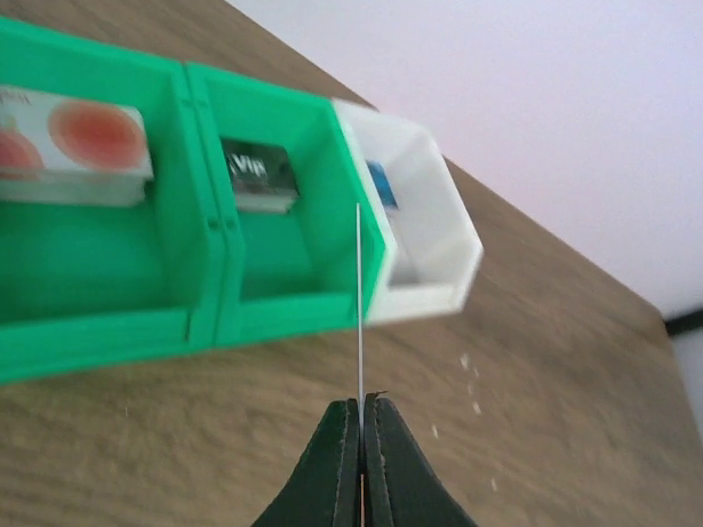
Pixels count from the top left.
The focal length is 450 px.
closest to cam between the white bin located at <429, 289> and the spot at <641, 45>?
white bin located at <429, 289>
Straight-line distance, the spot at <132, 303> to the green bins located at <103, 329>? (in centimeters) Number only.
5.4
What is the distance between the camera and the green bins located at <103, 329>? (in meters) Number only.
0.229
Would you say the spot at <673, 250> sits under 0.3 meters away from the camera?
no
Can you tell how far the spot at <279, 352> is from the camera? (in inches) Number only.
12.9
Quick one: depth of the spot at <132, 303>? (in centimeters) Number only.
28.2
